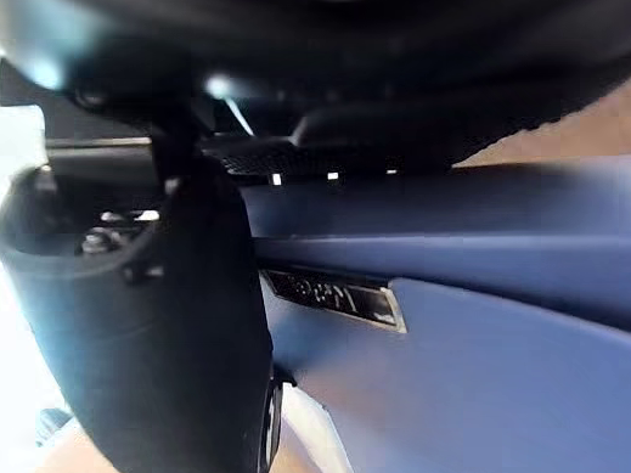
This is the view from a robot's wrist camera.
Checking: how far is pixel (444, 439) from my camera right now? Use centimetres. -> ~8.8 centimeters
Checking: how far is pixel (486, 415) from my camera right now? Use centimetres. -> ~7.3 centimeters
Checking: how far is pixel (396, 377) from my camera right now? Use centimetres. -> ~8.5 centimeters
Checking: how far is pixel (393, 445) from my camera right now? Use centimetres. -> ~10.8 centimeters
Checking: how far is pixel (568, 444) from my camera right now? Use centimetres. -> ~6.4 centimeters
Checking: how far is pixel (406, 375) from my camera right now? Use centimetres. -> ~8.2 centimeters
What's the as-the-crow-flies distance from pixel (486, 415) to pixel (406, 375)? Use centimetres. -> ~1.8 centimeters
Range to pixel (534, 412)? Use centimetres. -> ~6.5 centimeters
